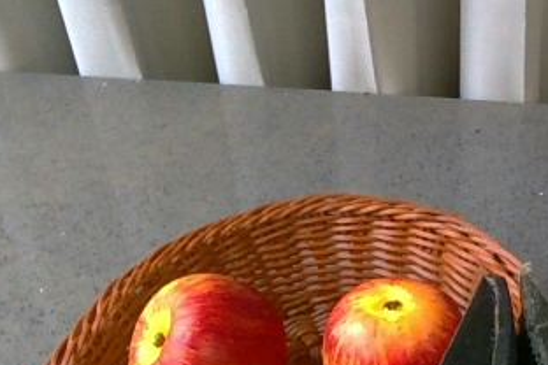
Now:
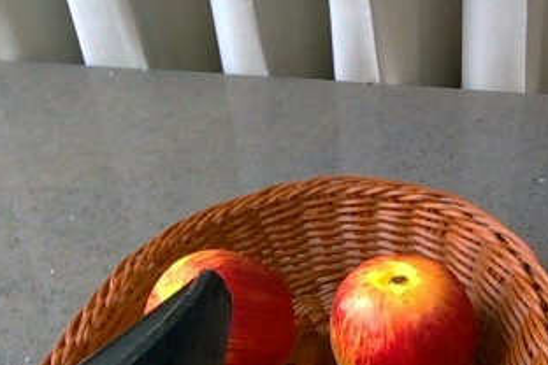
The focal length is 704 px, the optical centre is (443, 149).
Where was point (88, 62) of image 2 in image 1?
[82, 72]
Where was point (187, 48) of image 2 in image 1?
[181, 57]
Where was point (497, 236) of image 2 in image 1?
[495, 256]
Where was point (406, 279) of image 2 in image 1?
[400, 305]
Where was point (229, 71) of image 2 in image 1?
[224, 81]
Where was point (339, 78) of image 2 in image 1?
[336, 87]
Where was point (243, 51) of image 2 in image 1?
[238, 61]
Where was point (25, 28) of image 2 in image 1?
[18, 39]
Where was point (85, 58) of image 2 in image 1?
[79, 69]
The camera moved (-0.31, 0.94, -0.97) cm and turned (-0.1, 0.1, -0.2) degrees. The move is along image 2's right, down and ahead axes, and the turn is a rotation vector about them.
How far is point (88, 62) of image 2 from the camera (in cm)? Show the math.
In image 1: (82, 72)
Lens distortion: small
Without the rotation = (82, 72) rotated by (0.1, -0.1, 0.2) degrees = (81, 69)
Parallax in x = 81 − 88 = -7 px, too small to triangulate
Depth ≈ 73.3 cm
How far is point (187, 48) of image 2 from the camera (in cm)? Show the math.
In image 1: (181, 57)
Lens distortion: small
Without the rotation = (181, 57) rotated by (0.1, -0.1, 0.2) degrees = (180, 55)
Parallax in x = 180 − 187 = -7 px, too small to triangulate
Depth ≈ 74.6 cm
